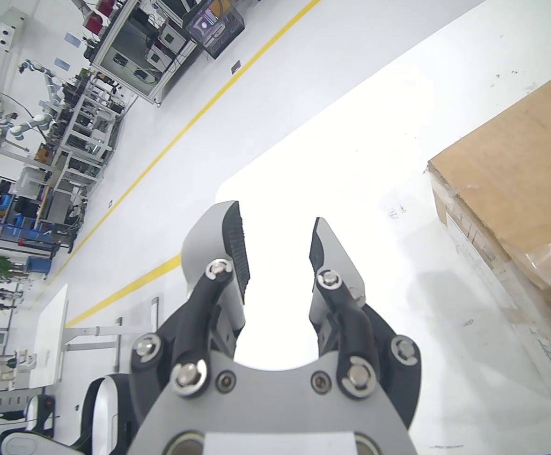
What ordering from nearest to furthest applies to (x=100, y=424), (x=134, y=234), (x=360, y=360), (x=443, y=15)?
(x=360, y=360) → (x=443, y=15) → (x=100, y=424) → (x=134, y=234)

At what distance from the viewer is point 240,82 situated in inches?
72.90

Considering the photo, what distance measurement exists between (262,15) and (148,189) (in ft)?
6.84

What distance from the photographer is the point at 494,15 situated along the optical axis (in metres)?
0.30

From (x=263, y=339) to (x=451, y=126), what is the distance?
0.47m

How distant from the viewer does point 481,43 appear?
0.31m

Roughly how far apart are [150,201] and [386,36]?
2.40m

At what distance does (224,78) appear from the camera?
204.0 cm

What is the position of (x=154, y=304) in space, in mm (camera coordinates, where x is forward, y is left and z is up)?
(1717, 946, -599)

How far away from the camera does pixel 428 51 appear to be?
1.176ft

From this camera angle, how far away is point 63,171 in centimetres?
360.9

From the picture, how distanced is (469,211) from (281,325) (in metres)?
0.34

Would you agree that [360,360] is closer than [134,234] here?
Yes

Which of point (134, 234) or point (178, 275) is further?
point (134, 234)

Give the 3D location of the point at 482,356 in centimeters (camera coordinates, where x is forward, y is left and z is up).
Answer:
(24.1, -24.0, -14.9)

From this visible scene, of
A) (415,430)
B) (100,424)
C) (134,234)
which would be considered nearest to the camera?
(415,430)

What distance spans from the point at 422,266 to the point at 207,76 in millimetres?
2754

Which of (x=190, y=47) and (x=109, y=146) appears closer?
(x=190, y=47)

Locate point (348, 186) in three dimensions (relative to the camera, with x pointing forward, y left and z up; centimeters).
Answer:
(39.5, -13.0, 7.3)

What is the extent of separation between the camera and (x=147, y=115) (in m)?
3.18

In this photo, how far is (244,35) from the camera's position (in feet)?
6.71

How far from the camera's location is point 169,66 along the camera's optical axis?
2.59 m

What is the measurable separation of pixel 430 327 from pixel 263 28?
248.2 cm
